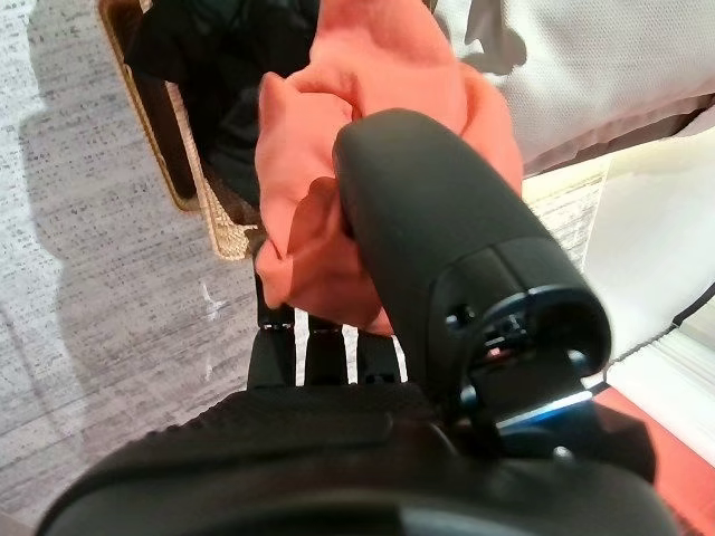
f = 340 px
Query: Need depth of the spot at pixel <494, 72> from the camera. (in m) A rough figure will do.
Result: 0.47 metres.
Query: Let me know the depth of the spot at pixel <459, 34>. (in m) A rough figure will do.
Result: 0.48 metres.
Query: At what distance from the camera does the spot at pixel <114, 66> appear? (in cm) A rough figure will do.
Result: 60 centimetres.
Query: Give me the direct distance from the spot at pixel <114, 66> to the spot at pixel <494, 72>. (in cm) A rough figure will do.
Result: 62 centimetres.
